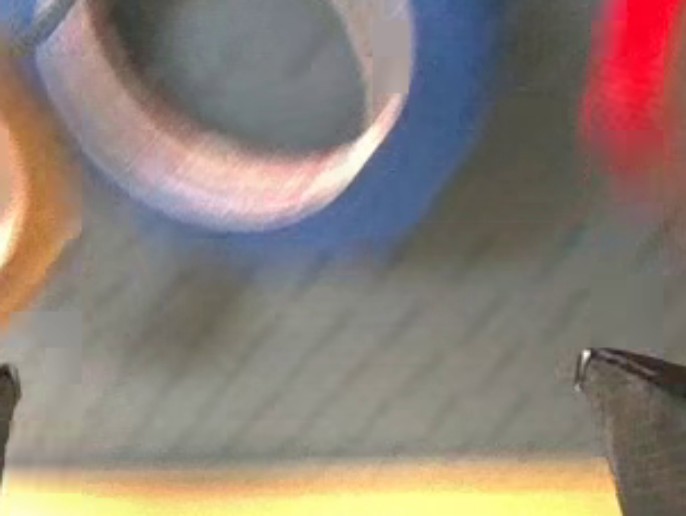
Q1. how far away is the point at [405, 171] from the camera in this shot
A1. approximately 0.208 meters

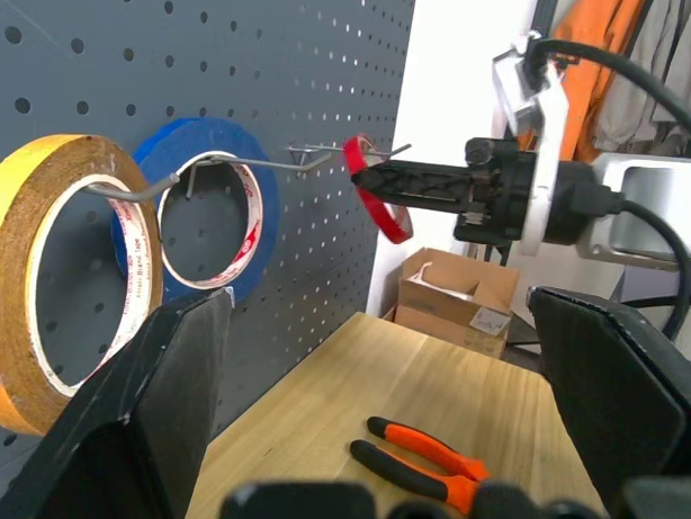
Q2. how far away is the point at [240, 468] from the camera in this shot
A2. approximately 0.325 meters

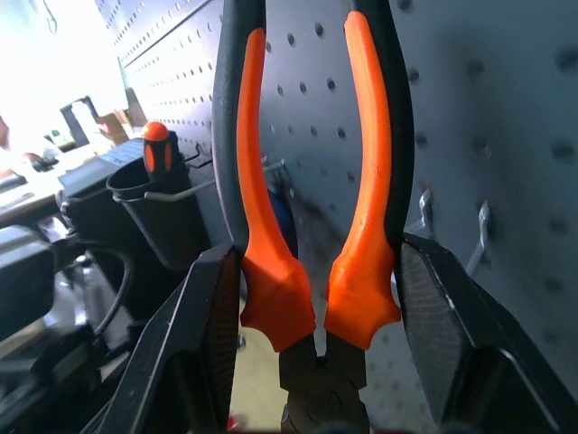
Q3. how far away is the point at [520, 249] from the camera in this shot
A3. approximately 0.131 meters

